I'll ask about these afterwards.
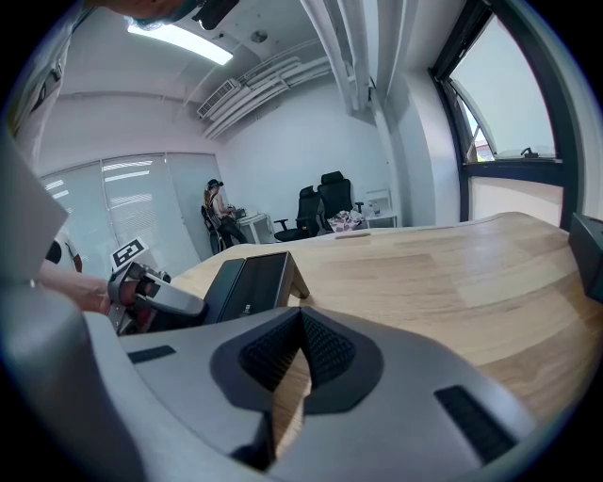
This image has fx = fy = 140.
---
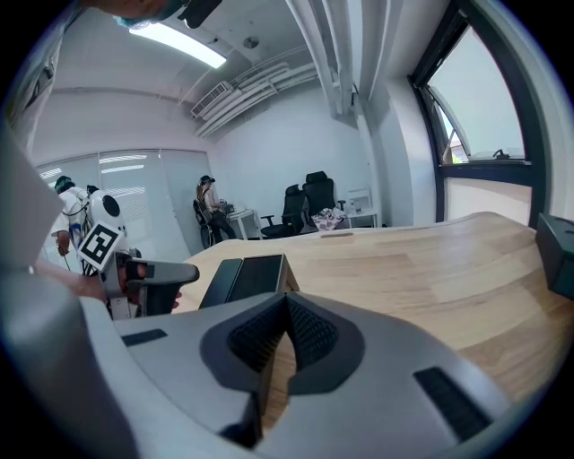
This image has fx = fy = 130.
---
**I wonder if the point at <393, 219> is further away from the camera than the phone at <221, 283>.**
yes

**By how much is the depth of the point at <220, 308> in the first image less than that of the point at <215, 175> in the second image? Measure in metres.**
2.79 meters

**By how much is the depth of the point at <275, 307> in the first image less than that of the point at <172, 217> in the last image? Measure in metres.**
1.88 meters

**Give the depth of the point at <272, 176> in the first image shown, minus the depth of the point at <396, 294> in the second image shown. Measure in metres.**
2.35 meters

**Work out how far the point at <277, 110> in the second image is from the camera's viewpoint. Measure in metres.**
2.10 meters

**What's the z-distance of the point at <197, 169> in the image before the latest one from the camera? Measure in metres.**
2.29 meters

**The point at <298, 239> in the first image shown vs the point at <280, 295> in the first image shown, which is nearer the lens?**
the point at <280, 295> in the first image shown

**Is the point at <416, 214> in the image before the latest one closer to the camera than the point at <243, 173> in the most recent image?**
yes

